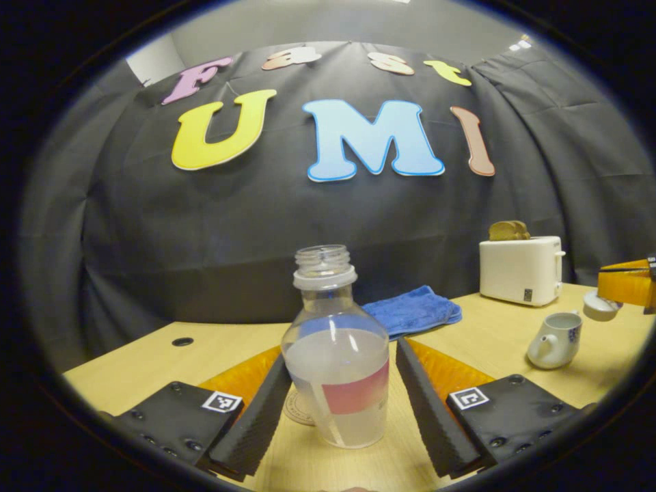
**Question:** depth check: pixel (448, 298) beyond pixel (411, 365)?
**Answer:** Yes.

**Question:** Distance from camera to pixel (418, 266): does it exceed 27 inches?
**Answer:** No.

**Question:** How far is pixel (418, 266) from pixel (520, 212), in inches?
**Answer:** 15.8

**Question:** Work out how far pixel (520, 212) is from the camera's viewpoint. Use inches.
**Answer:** 17.5

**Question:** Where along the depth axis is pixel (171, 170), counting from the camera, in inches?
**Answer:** 15.8

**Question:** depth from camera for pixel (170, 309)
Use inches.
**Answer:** 17.0

